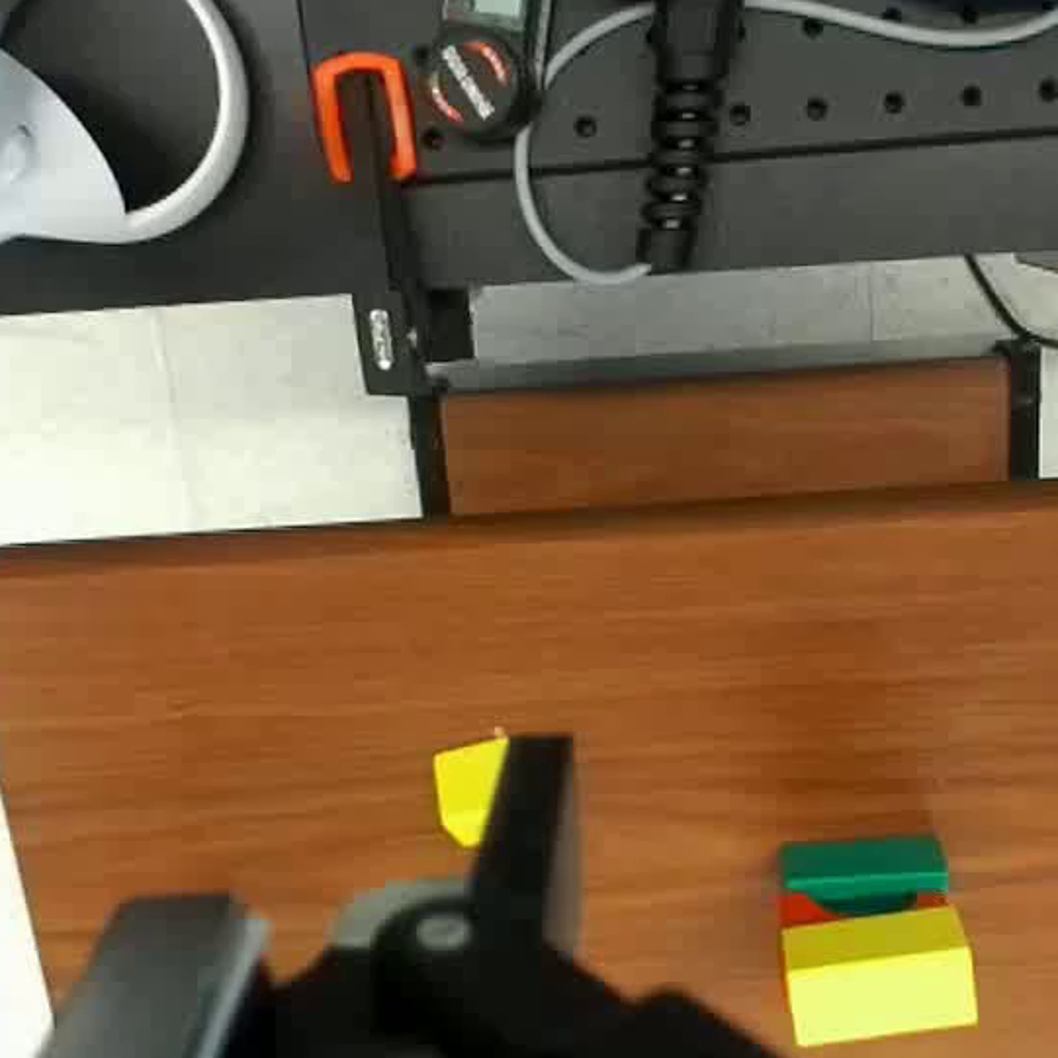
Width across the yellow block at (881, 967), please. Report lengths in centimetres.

4.0cm

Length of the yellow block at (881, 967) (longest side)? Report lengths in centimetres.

6.3cm

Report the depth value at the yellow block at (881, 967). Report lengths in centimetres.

48.7cm

